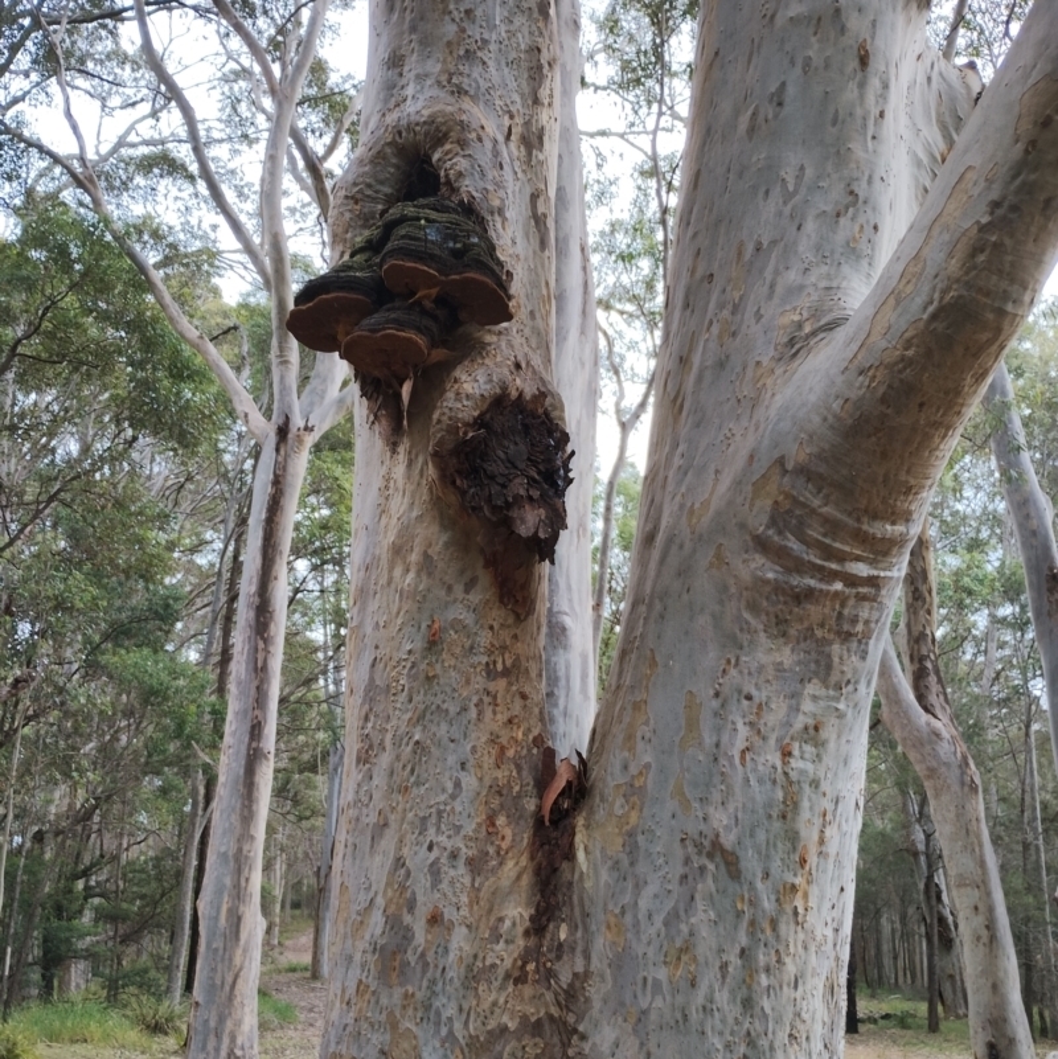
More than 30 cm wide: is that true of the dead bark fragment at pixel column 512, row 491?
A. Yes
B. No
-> B
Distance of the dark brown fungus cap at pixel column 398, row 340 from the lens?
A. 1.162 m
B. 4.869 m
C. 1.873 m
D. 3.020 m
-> D
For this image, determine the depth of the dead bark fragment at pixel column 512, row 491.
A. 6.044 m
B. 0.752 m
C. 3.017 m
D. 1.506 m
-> C
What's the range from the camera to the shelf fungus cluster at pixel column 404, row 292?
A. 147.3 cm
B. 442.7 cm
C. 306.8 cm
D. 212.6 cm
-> C
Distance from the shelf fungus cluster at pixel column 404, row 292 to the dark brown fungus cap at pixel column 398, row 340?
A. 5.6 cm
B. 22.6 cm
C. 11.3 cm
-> C
